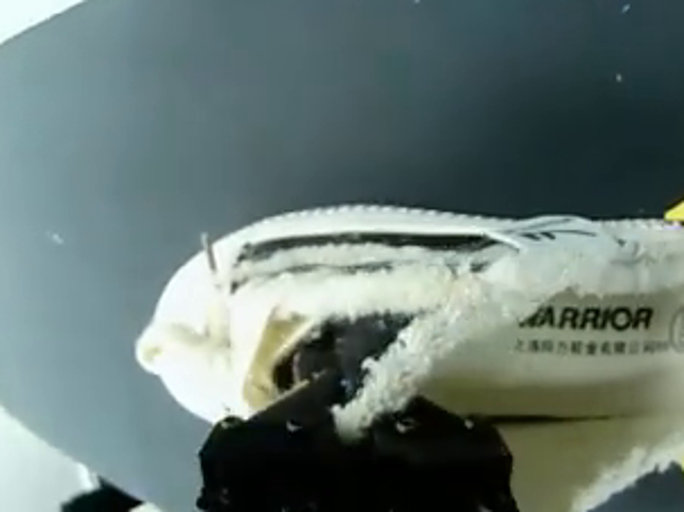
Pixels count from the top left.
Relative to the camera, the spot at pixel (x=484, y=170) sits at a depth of 18.6 cm.
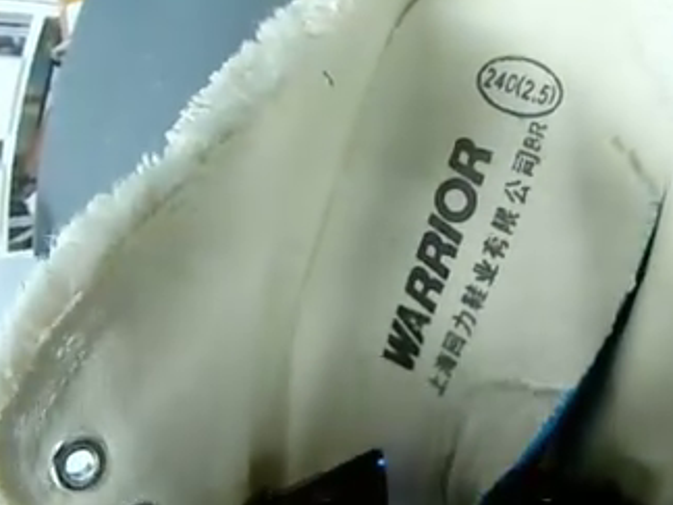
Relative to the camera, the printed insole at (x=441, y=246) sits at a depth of 8.8 cm.
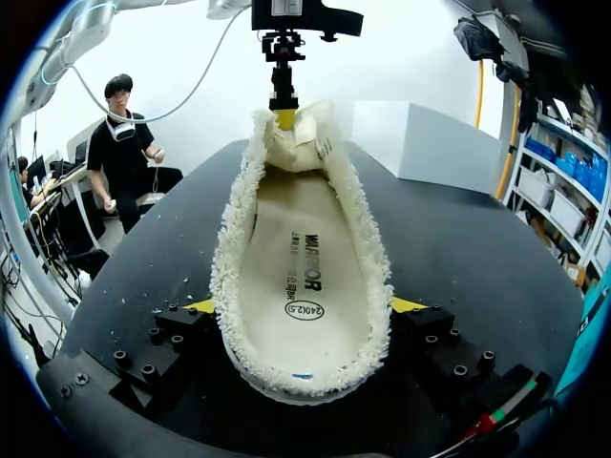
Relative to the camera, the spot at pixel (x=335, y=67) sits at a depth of 111.0 cm.
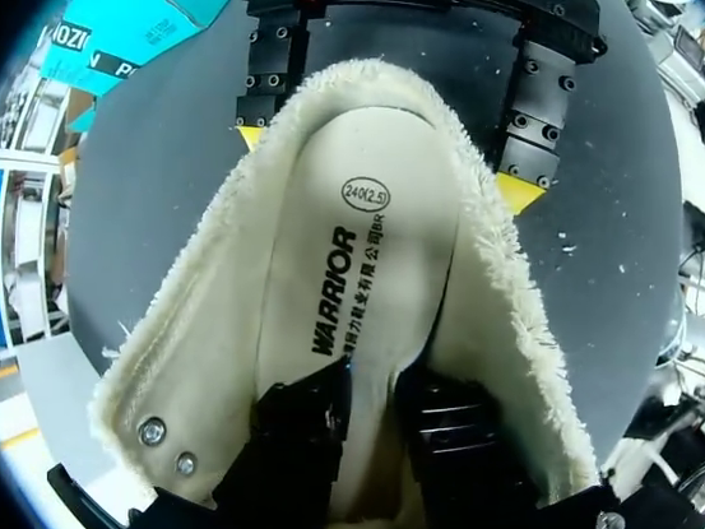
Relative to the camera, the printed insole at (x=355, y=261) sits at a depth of 9.4 cm.
